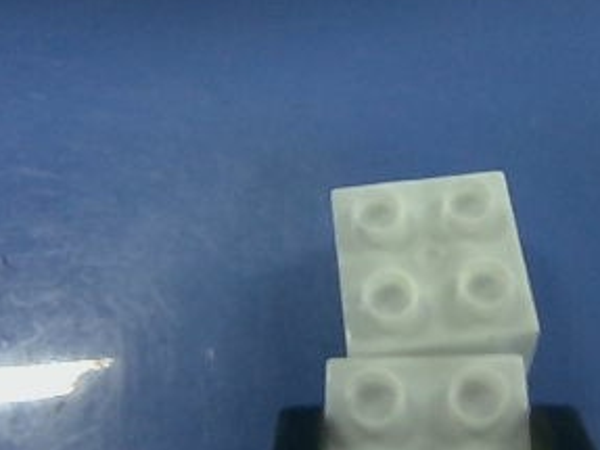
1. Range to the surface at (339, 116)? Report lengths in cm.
20.9
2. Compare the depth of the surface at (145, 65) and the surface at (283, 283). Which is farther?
surface at (145, 65)
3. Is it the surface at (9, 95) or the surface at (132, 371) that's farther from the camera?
surface at (9, 95)
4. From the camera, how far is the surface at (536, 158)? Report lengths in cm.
19.9
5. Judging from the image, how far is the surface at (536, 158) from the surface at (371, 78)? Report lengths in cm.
4.1
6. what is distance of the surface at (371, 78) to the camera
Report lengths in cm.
21.4
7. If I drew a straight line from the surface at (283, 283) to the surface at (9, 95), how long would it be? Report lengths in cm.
8.0
